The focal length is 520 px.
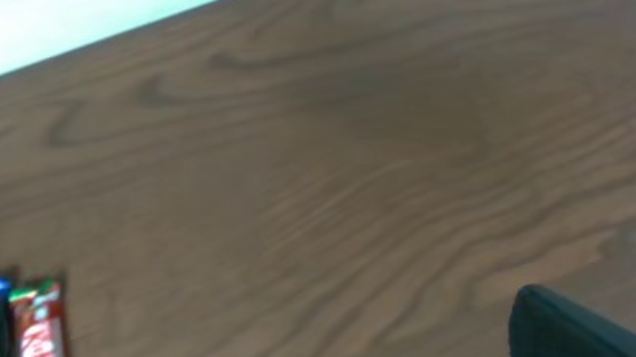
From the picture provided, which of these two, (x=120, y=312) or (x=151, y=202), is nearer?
(x=120, y=312)

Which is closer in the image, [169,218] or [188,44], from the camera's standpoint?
[169,218]

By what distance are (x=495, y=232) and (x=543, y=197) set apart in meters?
0.048

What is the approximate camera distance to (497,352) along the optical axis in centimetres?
38.2

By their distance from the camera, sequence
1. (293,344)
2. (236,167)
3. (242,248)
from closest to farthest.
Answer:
(293,344) → (242,248) → (236,167)

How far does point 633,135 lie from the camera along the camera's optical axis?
44.5 centimetres

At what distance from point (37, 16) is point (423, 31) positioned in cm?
36.2

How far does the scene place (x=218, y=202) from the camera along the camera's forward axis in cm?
42.4

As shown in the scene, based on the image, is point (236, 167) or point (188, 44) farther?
point (188, 44)

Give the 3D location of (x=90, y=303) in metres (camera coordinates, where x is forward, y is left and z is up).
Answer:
(0.392, 0.177, -0.097)

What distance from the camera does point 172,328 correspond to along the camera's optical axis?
1.266ft

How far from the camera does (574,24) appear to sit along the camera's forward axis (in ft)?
1.601

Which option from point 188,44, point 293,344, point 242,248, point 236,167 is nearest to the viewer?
point 293,344

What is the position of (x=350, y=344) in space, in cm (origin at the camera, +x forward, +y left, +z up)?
(38.3, -2.1, -11.7)

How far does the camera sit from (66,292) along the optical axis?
39.5cm

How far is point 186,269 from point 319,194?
12.1 centimetres

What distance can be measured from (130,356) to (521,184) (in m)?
0.325

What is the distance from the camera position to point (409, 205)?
1.387ft

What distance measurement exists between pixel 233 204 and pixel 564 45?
322 mm

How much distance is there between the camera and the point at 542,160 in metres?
0.436

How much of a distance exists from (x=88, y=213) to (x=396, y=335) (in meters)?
0.261

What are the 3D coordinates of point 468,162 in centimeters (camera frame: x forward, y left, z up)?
(43.6, -11.9, 1.4)

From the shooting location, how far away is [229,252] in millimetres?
408
